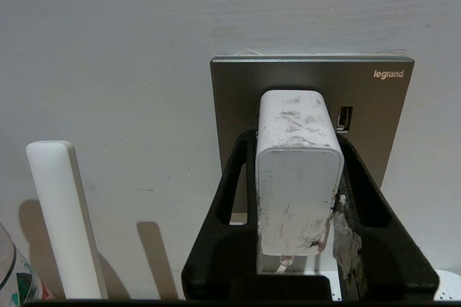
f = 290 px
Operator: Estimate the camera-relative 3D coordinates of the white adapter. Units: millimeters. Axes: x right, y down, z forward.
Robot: (11, 8, 101)
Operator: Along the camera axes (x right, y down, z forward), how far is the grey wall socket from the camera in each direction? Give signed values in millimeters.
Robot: (18, -31, 120)
